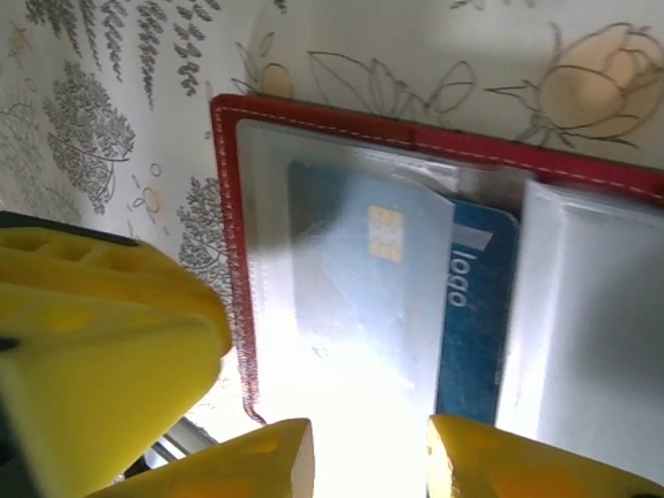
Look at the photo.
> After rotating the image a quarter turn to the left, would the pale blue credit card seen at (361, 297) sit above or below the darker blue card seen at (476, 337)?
below
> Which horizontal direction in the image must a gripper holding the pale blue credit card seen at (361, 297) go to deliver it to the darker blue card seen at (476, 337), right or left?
right
